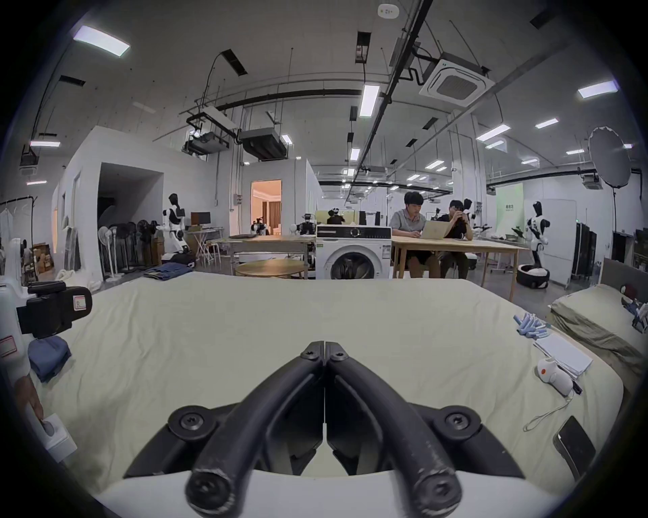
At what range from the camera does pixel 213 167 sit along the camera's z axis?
522.8cm

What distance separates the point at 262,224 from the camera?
3623 mm

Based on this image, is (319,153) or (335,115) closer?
(335,115)

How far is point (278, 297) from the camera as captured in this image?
742 mm

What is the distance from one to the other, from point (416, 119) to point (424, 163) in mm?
2081

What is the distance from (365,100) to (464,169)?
168.93 inches

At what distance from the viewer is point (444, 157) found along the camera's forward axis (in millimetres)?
6010

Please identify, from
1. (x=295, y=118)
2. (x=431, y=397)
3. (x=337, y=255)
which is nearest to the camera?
(x=431, y=397)

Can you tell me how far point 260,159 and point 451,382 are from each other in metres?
6.952

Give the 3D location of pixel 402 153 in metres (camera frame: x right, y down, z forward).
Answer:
(3.727, -5.030, 7.778)

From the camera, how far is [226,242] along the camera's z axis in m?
1.533

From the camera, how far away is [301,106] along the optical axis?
5.293m

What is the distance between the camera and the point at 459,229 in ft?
6.545

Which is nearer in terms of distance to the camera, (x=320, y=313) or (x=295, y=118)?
(x=320, y=313)

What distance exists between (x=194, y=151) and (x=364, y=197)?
678.8cm

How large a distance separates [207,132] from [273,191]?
10.098 feet

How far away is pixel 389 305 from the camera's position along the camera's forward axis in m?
0.662

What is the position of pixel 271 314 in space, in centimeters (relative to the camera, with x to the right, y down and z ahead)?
(-17.0, 18.0, 58.9)

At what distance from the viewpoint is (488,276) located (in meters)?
2.968

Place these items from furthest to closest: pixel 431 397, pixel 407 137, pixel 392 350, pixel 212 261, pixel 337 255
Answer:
pixel 407 137
pixel 212 261
pixel 337 255
pixel 392 350
pixel 431 397

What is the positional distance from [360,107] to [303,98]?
299.7 centimetres

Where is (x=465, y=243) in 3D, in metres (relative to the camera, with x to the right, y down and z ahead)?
(1.360, -0.151, 1.511)

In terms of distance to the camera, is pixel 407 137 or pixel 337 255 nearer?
pixel 337 255
